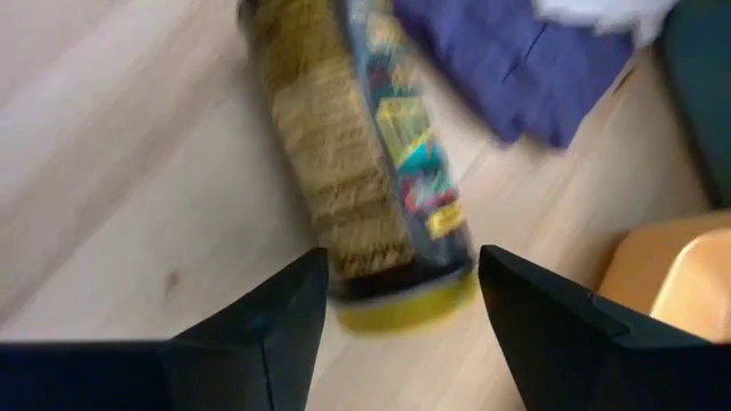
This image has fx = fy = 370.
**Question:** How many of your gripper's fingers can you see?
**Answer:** Two fingers.

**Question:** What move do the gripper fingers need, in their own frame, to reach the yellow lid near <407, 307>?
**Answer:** 0.001 m to the right, 0.006 m down and 0.010 m back

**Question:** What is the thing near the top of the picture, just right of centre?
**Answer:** It looks like a crumpled or folded piece of dark blue-purple cloth.

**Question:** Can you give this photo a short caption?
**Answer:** A blurry wrist-camera view of a gripper reaching for a container on a pale wooden surface.

